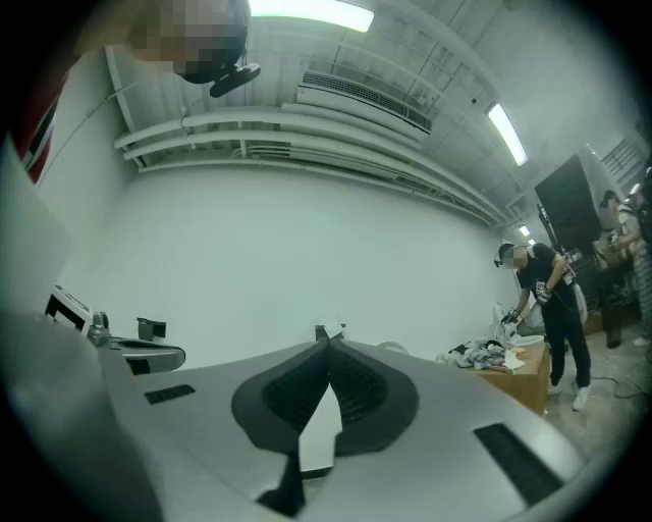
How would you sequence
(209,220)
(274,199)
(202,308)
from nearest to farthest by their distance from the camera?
(202,308)
(209,220)
(274,199)

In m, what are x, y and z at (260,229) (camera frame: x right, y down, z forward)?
(-0.509, -0.236, 1.088)

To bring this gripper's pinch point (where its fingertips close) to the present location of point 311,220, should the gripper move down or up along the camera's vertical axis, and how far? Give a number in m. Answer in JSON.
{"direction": "up", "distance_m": 0.387}

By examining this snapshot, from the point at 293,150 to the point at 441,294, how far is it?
204.5 cm

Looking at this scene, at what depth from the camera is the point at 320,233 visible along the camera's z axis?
121.0 centimetres

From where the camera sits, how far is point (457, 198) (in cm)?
191.1

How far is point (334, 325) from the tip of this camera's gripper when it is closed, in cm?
84.0

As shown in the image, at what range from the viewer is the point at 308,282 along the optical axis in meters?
1.03

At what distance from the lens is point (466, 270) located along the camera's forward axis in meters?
1.63

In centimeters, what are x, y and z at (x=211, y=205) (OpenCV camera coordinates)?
(-96.5, -46.2, 105.3)

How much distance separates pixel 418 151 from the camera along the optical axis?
4.307ft

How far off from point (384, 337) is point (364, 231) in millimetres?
885

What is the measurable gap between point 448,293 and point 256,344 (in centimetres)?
180.6

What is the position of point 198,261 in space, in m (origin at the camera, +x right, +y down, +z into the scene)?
(-0.893, 0.001, 0.874)

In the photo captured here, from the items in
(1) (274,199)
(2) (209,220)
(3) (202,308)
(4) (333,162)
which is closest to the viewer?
(3) (202,308)

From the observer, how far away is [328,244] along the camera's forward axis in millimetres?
1193

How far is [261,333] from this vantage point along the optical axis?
0.83m

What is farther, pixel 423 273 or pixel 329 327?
pixel 423 273

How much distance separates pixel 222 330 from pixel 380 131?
2.02 metres

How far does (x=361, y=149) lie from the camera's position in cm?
125.4

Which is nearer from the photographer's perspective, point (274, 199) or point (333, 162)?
point (274, 199)

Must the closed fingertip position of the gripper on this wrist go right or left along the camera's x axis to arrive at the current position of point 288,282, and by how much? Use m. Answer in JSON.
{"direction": "left", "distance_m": 0.254}

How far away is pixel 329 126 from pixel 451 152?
70.02 inches

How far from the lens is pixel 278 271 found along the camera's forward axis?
39.65 inches

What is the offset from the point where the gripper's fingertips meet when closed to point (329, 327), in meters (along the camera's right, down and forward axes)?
(0.015, 0.335, 0.751)

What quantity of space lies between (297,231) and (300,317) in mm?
630

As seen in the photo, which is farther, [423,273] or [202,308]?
[423,273]
